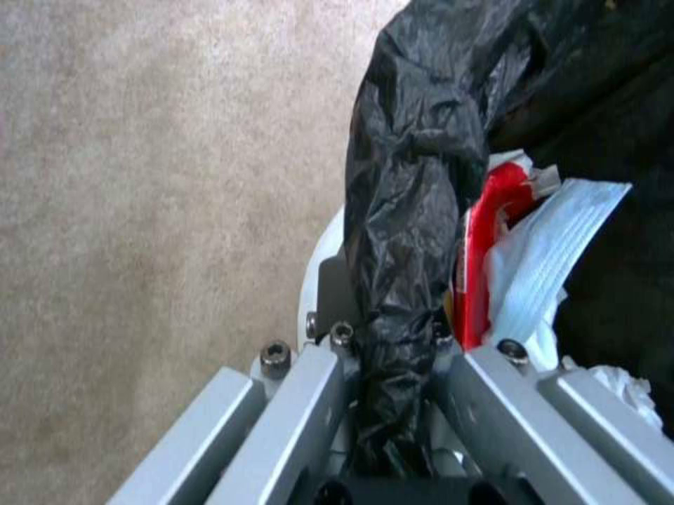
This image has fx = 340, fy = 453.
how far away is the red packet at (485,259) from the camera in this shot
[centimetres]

about 17.0 cm

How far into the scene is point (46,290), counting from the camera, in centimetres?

about 42.0 cm

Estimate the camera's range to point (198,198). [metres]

about 0.487 m

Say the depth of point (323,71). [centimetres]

about 58.4 cm

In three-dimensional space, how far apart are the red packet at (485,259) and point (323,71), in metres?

about 0.485 m

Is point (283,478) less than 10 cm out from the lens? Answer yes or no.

yes

